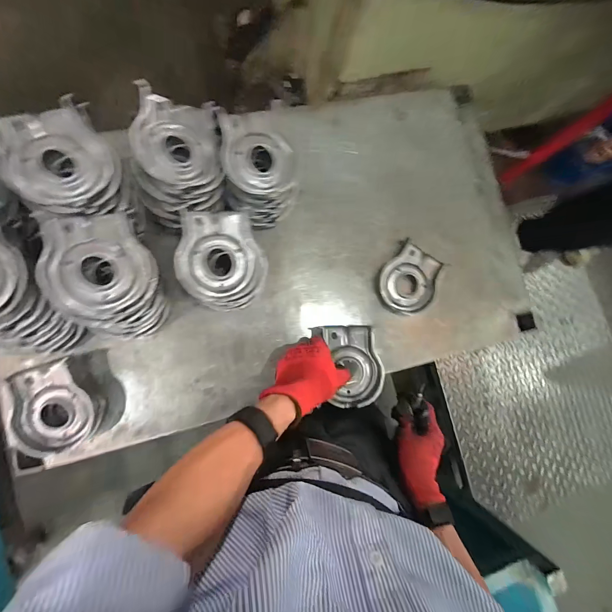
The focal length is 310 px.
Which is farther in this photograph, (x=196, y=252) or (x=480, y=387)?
(x=480, y=387)

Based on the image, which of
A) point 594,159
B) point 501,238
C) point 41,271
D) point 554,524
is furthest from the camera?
point 554,524

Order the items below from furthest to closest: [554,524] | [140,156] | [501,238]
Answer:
[554,524], [501,238], [140,156]

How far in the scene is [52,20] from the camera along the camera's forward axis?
1349 millimetres

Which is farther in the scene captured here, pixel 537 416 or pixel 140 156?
pixel 537 416

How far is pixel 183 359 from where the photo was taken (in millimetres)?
496

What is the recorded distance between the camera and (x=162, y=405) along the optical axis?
0.487 m

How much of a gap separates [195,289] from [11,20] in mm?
1880

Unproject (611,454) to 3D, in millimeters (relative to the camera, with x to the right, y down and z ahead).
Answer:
(1026, 499, 1031)

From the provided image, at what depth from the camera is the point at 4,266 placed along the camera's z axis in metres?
0.327

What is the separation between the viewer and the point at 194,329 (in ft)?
1.643

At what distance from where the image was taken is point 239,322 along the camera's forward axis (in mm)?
514

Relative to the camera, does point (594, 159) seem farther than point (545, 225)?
No

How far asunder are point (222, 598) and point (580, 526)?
4.651ft

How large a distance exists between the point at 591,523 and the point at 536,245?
0.999 metres

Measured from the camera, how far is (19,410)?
42.4cm

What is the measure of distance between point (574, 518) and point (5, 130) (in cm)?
174.2

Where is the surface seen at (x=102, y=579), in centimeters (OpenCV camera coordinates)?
(-12.1, 16.2, 18.2)

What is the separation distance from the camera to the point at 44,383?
441 millimetres

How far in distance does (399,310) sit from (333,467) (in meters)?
0.279

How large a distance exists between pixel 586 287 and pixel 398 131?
92.0cm

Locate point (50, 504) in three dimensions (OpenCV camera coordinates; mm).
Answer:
(-1138, 884, 1371)

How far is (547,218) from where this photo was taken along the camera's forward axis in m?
1.137
